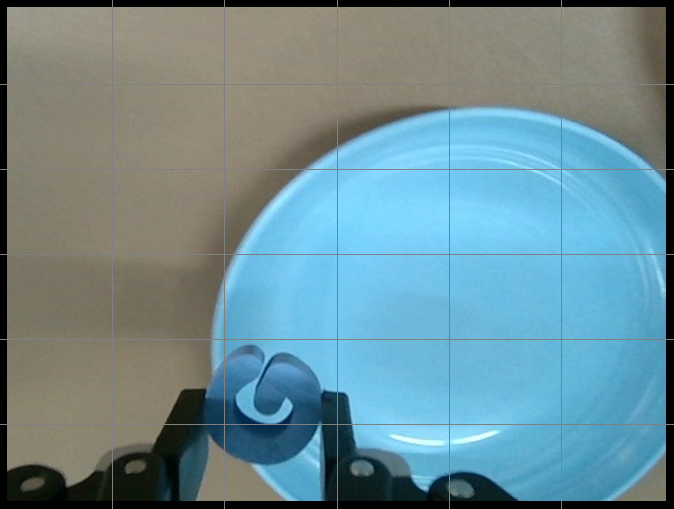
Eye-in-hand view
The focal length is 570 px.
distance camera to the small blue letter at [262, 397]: 0.148 m
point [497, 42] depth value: 0.212 m
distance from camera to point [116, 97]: 0.211 m
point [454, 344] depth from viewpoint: 0.251 m
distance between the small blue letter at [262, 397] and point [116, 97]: 0.133 m
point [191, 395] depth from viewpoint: 0.154 m
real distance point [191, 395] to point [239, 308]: 0.070 m
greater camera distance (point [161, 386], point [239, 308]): Point [161, 386]
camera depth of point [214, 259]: 0.236 m
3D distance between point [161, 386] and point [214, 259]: 0.068 m
